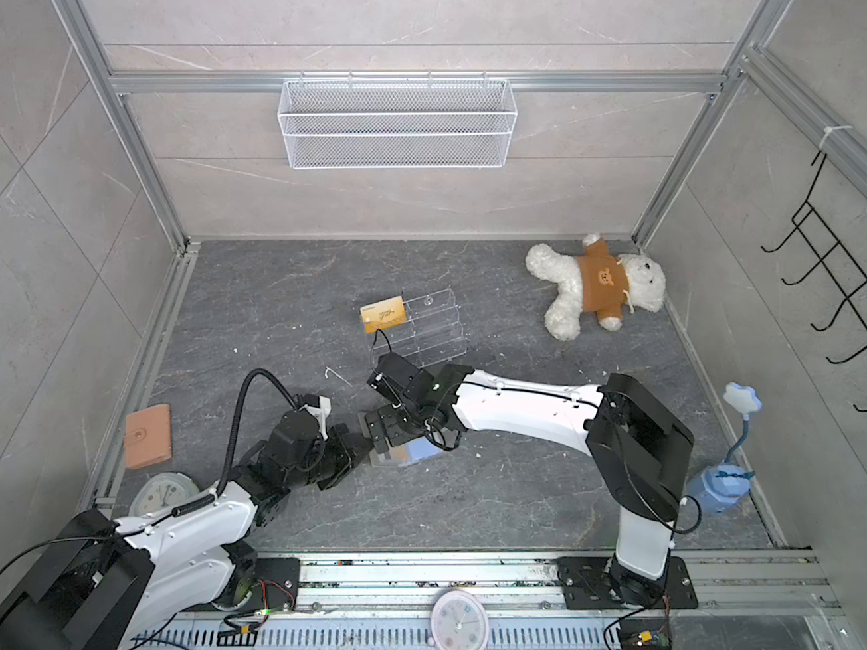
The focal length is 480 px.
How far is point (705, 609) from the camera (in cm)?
74.1
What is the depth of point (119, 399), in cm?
101.0
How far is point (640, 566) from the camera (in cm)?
62.1
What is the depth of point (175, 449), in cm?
89.2
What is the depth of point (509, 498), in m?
0.838
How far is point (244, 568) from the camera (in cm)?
65.4
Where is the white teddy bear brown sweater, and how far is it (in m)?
(603, 286), 1.045 m
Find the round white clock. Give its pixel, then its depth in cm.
(459, 621), 70.0 cm
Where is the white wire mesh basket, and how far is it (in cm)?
(315, 131), 90.0 cm
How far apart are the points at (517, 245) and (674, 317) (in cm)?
39.8
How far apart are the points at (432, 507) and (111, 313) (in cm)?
74.7
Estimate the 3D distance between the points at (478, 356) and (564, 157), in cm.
48.9
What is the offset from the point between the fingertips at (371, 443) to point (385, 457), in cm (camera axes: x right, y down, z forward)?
2.6, 2.3, -0.5
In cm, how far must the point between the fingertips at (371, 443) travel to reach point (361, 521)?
12.5
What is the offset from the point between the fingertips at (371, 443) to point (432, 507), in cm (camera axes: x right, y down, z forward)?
10.6, 10.1, -2.3
